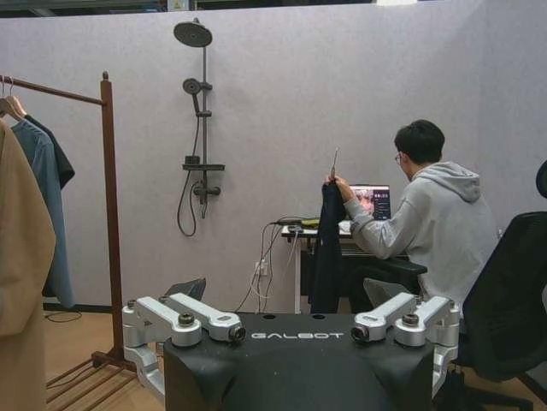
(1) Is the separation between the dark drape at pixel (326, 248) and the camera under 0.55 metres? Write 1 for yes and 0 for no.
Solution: 0
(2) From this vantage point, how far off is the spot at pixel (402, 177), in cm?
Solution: 223.3
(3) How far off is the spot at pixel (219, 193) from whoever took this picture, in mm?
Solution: 2368
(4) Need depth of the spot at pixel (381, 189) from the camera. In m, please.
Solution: 2.116
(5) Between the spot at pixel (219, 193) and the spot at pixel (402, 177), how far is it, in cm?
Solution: 124.8
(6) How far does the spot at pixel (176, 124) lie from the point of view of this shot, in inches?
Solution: 93.6
